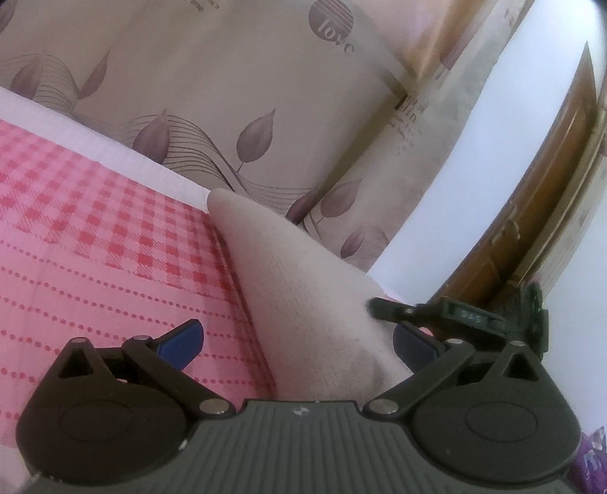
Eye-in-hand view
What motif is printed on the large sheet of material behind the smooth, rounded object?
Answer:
It is printed with leaf shapes and thin, wavy lines.
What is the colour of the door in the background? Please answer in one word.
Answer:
Brown
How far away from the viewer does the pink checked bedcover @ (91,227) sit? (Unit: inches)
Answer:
Approximately 6.7 inches
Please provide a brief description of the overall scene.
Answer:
A dark gripper is positioned in the foreground of an indoor room, with a smooth, pale, rounded object just beyond it. A patterned fabric surface lies to the left, and a large printed sheet of material stands behind it. A wall and a door are visible on the right, along with a black device.
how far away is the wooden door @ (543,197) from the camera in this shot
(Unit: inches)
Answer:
Approximately 35.4 inches
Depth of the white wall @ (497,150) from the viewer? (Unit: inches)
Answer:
Approximately 25.5 inches
